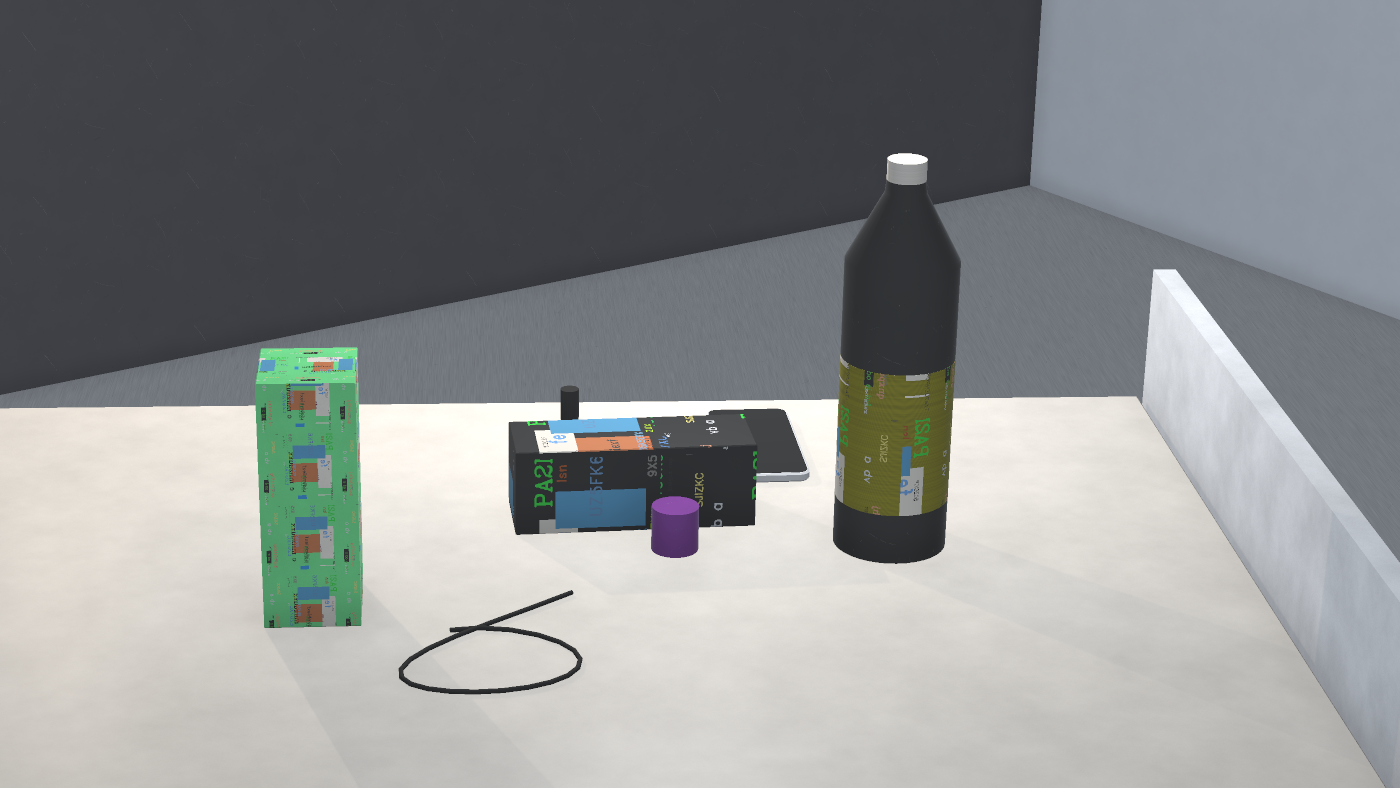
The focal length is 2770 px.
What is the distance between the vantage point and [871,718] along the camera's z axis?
6.226 feet

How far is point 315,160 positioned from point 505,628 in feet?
9.41

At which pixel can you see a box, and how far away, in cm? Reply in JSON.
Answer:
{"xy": [629, 471], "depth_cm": 216.7}

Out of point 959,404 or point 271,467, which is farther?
point 959,404

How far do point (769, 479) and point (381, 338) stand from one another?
2.64m

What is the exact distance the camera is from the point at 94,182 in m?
4.54

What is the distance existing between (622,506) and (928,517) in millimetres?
241

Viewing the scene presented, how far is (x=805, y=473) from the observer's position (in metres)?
2.29

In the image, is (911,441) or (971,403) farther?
(971,403)

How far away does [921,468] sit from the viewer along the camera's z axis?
2.11m

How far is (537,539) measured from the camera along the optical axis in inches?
85.28

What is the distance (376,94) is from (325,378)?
290.8 cm

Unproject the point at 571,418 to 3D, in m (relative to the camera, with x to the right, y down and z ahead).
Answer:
(-0.111, 0.021, 2.399)

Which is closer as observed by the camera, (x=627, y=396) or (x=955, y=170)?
(x=627, y=396)

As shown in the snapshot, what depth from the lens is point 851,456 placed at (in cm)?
212.3

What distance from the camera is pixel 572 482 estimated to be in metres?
2.16

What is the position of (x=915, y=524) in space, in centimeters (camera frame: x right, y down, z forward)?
(16.5, 10.0, 212.9)

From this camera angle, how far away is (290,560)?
1.99 m
